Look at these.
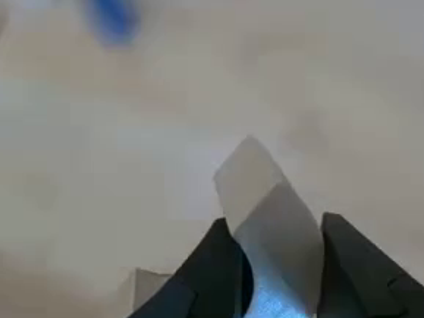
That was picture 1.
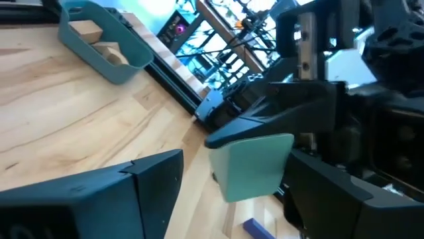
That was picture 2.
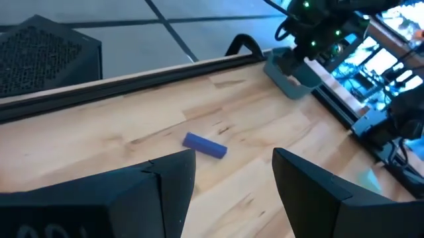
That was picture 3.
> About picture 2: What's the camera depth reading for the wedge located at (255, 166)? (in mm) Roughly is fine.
112 millimeters, roughly.
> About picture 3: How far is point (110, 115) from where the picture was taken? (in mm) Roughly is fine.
Its depth is about 362 millimeters.
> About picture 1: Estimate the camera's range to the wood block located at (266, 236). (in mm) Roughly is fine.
The wood block located at (266, 236) sits about 93 millimeters away.
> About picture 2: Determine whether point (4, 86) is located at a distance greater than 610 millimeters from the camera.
No
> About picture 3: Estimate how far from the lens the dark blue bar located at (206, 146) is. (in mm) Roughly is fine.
Looks like 373 millimeters.
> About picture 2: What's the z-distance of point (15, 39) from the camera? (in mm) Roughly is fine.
311 millimeters, roughly.
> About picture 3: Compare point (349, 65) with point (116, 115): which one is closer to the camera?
Pretty sure it's point (116, 115).
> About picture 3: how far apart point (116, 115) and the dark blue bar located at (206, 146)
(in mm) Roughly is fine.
Approximately 162 millimeters.
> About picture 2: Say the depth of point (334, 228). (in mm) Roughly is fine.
It's 68 millimeters away.
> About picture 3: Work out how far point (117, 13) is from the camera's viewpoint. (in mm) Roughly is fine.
Its depth is about 1924 millimeters.
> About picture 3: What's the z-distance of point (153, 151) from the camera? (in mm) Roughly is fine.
About 353 millimeters.
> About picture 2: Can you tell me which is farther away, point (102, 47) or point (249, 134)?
Point (102, 47), by depth.
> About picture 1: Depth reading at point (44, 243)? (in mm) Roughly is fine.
Roughly 247 millimeters.
